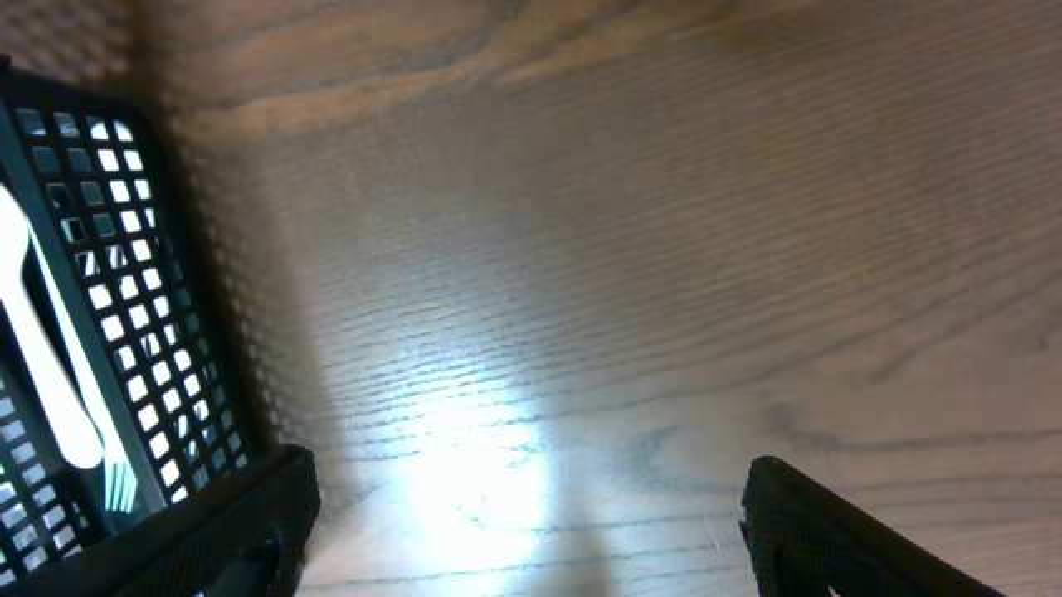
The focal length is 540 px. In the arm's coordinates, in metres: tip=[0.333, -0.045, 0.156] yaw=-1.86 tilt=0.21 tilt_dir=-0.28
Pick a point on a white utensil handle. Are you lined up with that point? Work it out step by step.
White utensil handle: at (68, 420)
Where the gripper would land: (528, 292)
Offset right in the image ≈ -0.231 m
Offset up in the image ≈ -0.065 m
Image right, in the arm's axes = (cos(yaw), sin(yaw)) = (cos(-1.86), sin(-1.86)) = (-0.285, -0.958)
Image up, in the arm's axes = (-sin(yaw), cos(yaw)) = (0.958, -0.285)
Move = offset right × image right + offset up × image up = -0.231 × (-0.285, -0.958) + (-0.065) × (0.958, -0.285) = (0.004, 0.240) m
New position = tip + move = (0.333, -0.045) + (0.004, 0.240) = (0.337, 0.195) m
Distance to move = √(0.004² + 0.240²) = 0.240 m
Lined up (within 0.02 m)? 0.240 ≥ 0.02, so no
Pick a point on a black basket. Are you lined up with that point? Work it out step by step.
Black basket: at (83, 160)
Where the gripper would land: (528, 292)
Offset right in the image ≈ -0.163 m
Offset up in the image ≈ 0.061 m
Image right, in the arm's axes = (cos(yaw), sin(yaw)) = (cos(-1.86), sin(-1.86)) = (-0.285, -0.958)
Image up, in the arm's axes = (-sin(yaw), cos(yaw)) = (0.958, -0.285)
Move = offset right × image right + offset up × image up = -0.163 × (-0.285, -0.958) + 0.061 × (0.958, -0.285) = (0.105, 0.139) m
New position = tip + move = (0.333, -0.045) + (0.105, 0.139) = (0.438, 0.094) m
Distance to move = √(0.105² + 0.139²) = 0.174 m
Lined up (within 0.02 m)? 0.174 ≥ 0.02, so no
